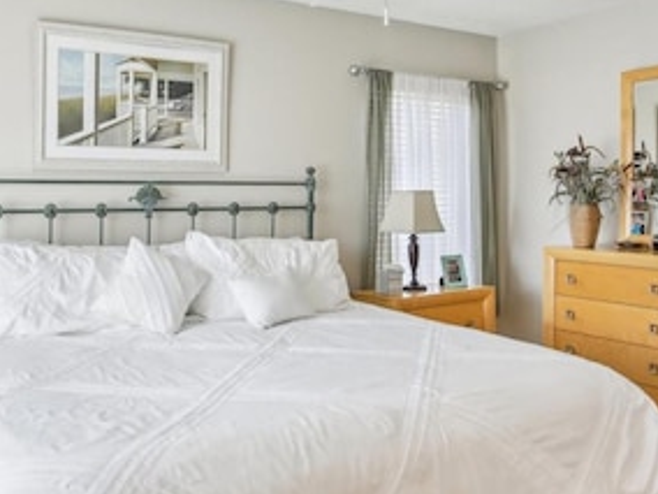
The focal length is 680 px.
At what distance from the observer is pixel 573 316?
408 cm

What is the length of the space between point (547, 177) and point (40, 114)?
3289mm

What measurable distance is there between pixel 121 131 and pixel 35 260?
939 millimetres

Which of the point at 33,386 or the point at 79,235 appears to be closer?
the point at 33,386

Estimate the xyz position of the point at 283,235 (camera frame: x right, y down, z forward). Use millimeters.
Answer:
(-275, -79, 4189)

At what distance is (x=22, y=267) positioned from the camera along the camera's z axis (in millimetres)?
2983

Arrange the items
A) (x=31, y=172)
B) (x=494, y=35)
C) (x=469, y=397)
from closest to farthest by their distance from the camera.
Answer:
(x=469, y=397) < (x=31, y=172) < (x=494, y=35)

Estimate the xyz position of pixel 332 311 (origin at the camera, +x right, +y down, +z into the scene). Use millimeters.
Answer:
(19, 322, 3486)

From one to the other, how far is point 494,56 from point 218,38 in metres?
2.24

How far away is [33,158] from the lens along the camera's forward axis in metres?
3.43

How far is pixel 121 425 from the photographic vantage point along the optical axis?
5.87 ft

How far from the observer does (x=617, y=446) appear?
2212mm

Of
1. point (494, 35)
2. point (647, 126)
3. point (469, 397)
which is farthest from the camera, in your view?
point (494, 35)

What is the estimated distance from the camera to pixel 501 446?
77.5 inches

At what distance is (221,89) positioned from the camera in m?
3.90

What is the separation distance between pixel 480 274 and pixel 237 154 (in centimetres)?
200

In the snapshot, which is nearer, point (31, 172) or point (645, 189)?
point (31, 172)

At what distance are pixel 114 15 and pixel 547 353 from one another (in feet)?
9.03

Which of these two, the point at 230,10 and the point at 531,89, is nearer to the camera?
the point at 230,10

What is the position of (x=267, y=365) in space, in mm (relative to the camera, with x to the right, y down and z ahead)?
(-215, 411, 2429)

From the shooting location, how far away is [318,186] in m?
4.32

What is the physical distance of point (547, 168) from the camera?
4782mm

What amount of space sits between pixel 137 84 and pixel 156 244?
2.87 ft
